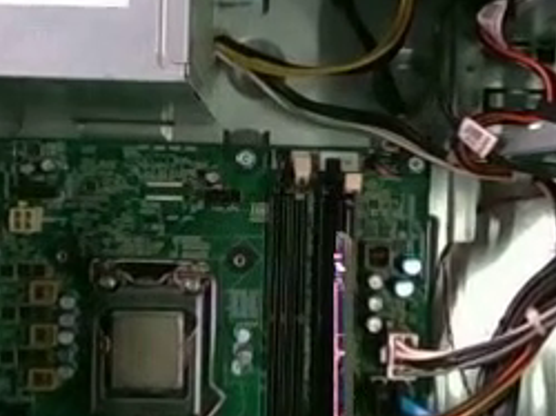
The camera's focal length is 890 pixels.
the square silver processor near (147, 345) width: 0.031 m
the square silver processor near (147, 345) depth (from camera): 0.369 m
